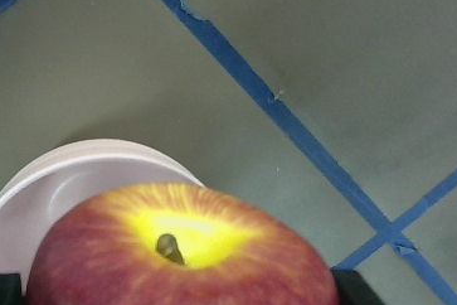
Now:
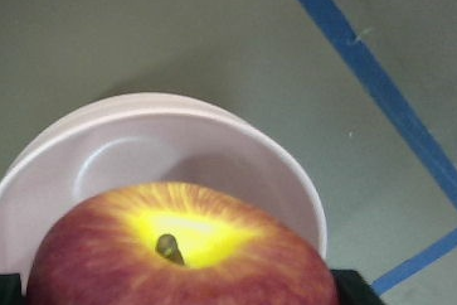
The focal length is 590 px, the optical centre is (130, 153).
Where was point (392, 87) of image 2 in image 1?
[306, 132]
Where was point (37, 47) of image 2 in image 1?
[31, 115]
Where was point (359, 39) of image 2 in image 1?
[277, 98]
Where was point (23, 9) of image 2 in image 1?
[20, 88]
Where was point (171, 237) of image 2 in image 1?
moved
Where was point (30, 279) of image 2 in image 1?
on the gripper
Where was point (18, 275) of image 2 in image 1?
on the gripper
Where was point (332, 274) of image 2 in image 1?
on the gripper
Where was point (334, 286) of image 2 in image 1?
on the gripper
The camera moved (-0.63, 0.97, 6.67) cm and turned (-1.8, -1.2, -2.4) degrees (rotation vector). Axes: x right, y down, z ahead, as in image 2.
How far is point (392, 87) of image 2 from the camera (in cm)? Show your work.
Same point in image 1: (306, 132)
Lens distortion: small
Without the rotation = (306, 132) rotated by (1.8, 1.2, 2.4) degrees = (321, 121)
Disparity in x = 321 - 392 = -71 px
Pixels from centre = 321 - 130 = 191 px
Depth = (focal length * move right - pixels from centre * move ahead) / disparity = (590 * (-0.63) - 191 * 6.67) / (-71) = (-371.7 - 1273.97) / (-71) = -1645.67 / (-71) = 23.2 cm
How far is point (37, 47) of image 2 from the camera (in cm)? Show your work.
Same point in image 1: (31, 115)
Lens distortion: small
Without the rotation = (31, 115) rotated by (1.8, 1.2, 2.4) degrees = (45, 93)
Disparity in y = 93 - 47 = 46 px
Pixels from centre = 93 - 153 = -60 px
Depth = (focal length * move down - pixels from centre * move ahead) / disparity = (590 * 0.97 - (-60) * 6.67) / 46 = (572.3 - (-400.2)) / 46 = 972.5 / 46 = 21.1 cm
